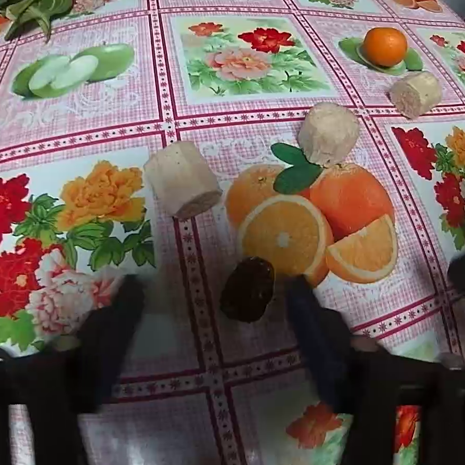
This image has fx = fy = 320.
**Is the sign of range_to(the real orange near x=385, y=45) minus range_to(the dark red date near x=248, y=290) positive or negative?**
positive

**Reading the picture like a line of English text, which of the dark red date near x=248, y=290 or the real orange near x=385, y=45 would you reach first?**
the dark red date

**Would shifting the real orange near x=385, y=45 to the left, in the camera's view, reduce its clearance from the dark red date near x=248, y=290?**
yes

